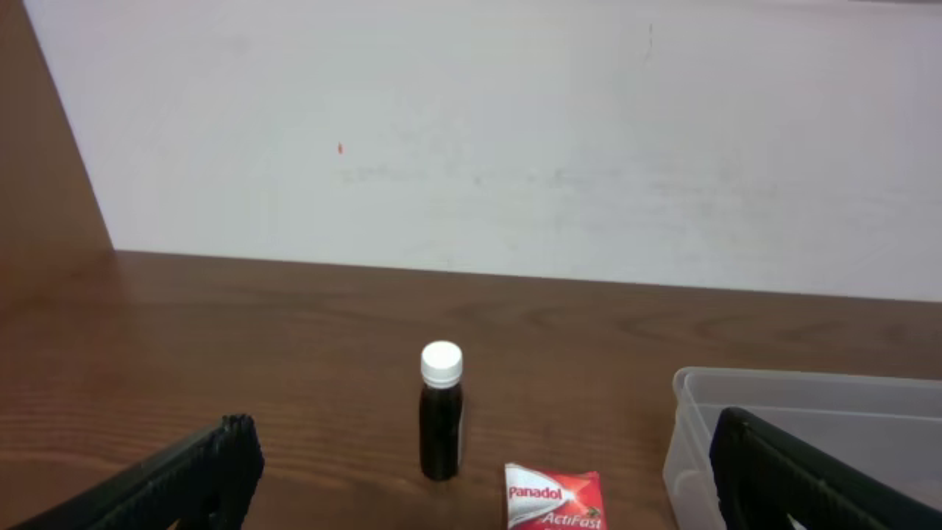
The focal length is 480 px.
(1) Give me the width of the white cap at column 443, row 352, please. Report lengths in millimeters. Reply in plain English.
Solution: The white cap at column 443, row 352 is approximately 28 mm in width.
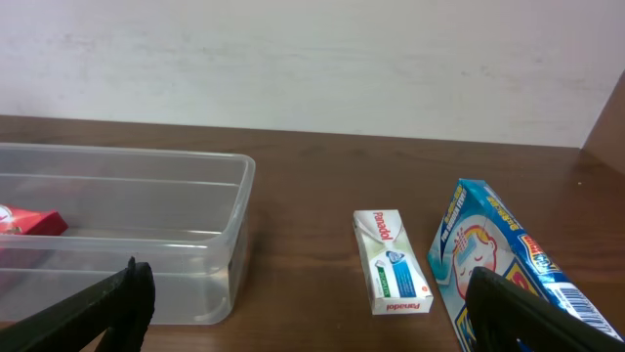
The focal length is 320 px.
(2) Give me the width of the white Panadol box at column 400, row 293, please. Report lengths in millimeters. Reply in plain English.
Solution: The white Panadol box at column 400, row 293 is approximately 50 mm in width.
